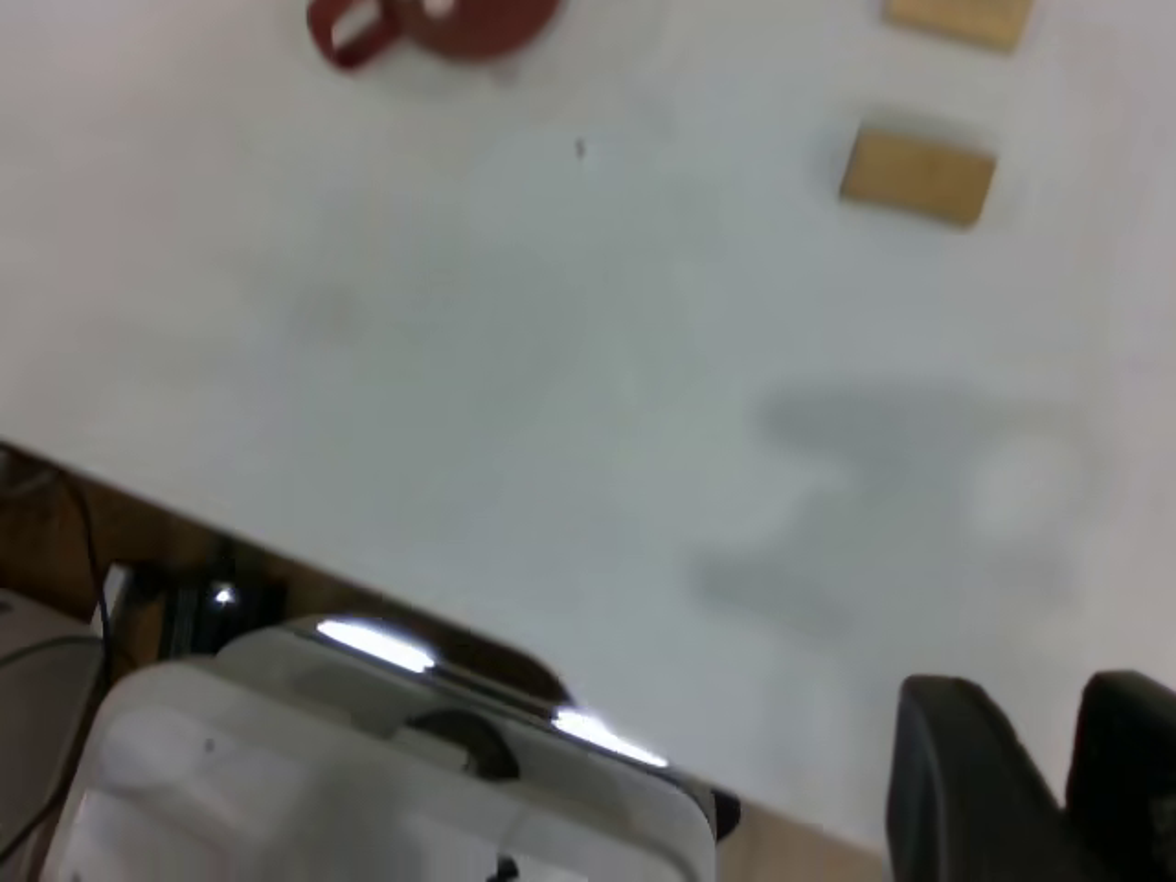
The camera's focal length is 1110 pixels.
Edge to edge, the wooden block seen at (938, 179) spans three centimetres.
End to end, the wooden block seen at (938, 179) spans about six centimetres.
The z-distance from the camera to the wooden block seen at (938, 179) is fifty-one centimetres.
